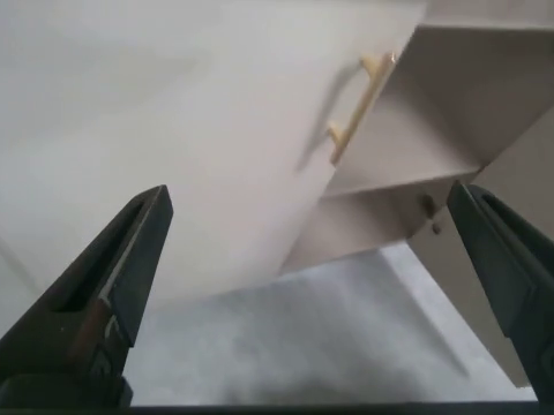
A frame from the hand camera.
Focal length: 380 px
Between point column 450, row 395 and point column 324, row 165, what's closest to the camera? Tell me briefly.
Point column 324, row 165.
How far off is point column 530, row 188 from whoever took this picture (mm)? Answer in a sentence.
It's 653 mm away.
How far is point column 286, row 130 from where the picture was taken (mm)? Answer in a sentence.
I'd say 375 mm.
depth from camera for point column 224, row 63
Give it in mm. Tell me briefly.
Close to 275 mm.
Tell me the distance between the camera and point column 98, row 57. Give it in mm. Tell me briefly.
Approximately 236 mm.
How much is the distance from point column 98, row 57 to point column 224, row 63 (mm)? Answer in a sentence.
My estimate is 84 mm.
What's the depth to point column 197, row 55 (mm)? Tell me briefly.
Looks like 262 mm.
